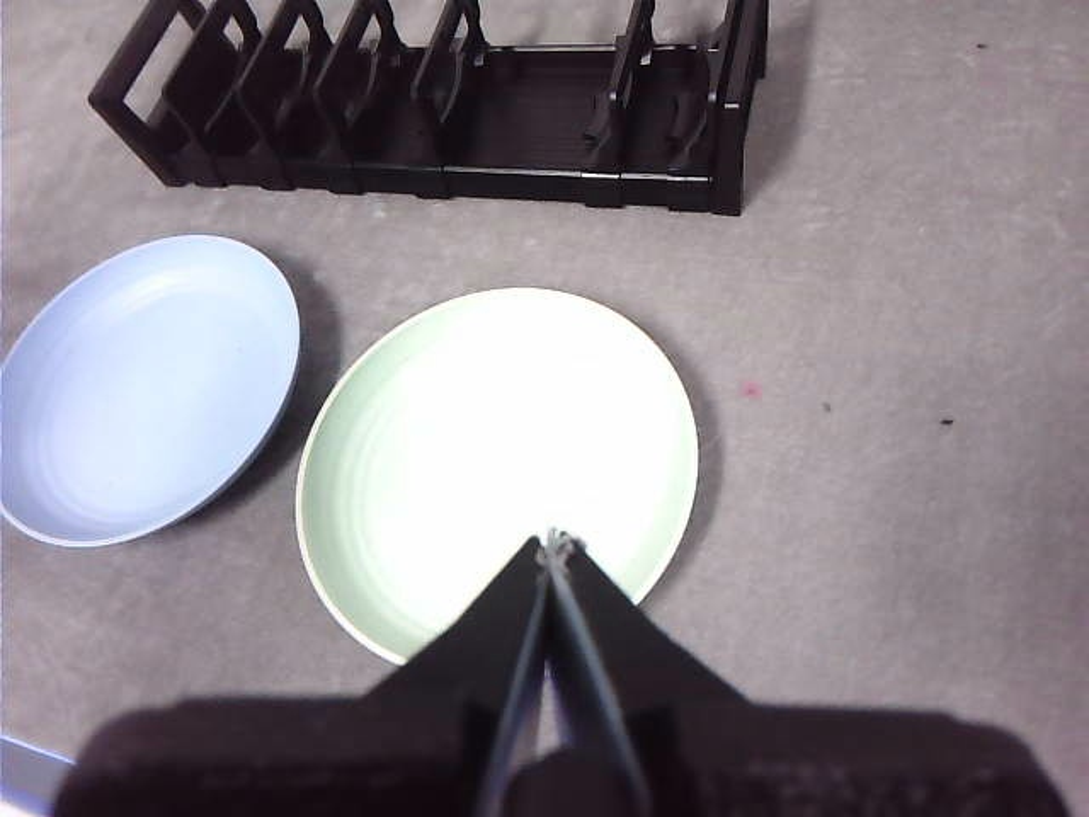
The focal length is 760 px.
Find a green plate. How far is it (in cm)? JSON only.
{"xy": [496, 450], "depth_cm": 40.2}
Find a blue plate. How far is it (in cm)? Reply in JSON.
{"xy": [145, 383], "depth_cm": 46.5}
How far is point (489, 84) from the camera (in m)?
0.510
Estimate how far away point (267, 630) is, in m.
0.383
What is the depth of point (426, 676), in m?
0.083
